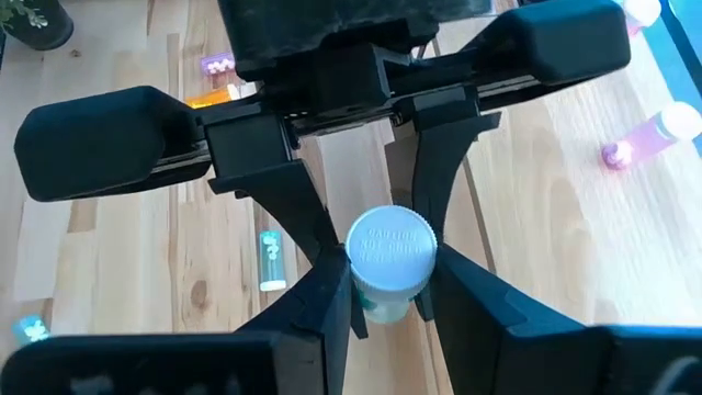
1. Find the displacement vector from the gripper fingertips to the pink bottle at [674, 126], in cm, with components along the camera axes, x right, y down, z forward.
(19.8, -6.5, 12.4)
